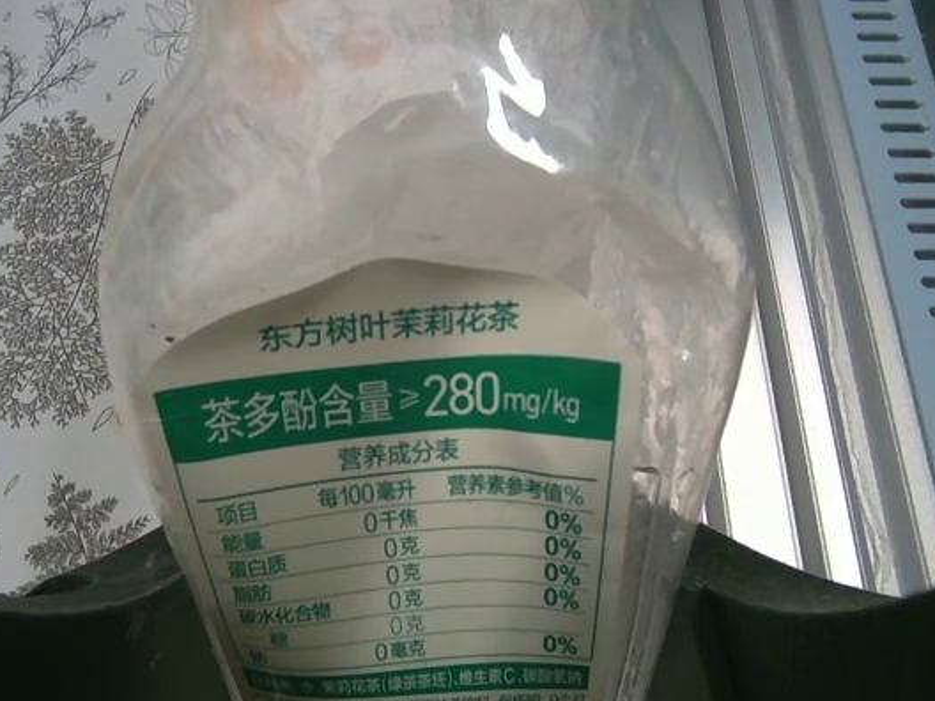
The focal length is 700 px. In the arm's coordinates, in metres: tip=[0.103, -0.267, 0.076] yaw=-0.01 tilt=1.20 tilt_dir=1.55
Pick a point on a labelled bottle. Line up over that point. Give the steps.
Labelled bottle: pixel (406, 386)
Going straight down, the gripper lands at: (440, 455)
Offset right in the picture ≈ -0.003 m
Offset up in the picture ≈ -0.012 m (measured parallel to the ground, though from here the point appears above the landing spot)
Picture right, in the arm's axes = (cos(yaw), sin(yaw)) = (cos(-0.01), sin(-0.01)) = (1.000, -0.010)
Picture up, in the arm's axes = (-sin(yaw), cos(yaw)) = (0.010, 1.000)
Move = offset right * picture right + offset up * picture up = -0.003 * (1.000, -0.010) + (-0.012) * (0.010, 1.000) = (-0.003, -0.012) m
Target = tip + move = (0.103, -0.267) + (-0.003, -0.012) = (0.100, -0.279) m
Length of the move = sqrt((-0.003)^2 + (-0.012)^2) = 0.012 m
Lined up to begin with (within 0.02 m)? 0.012 < 0.02, so yes
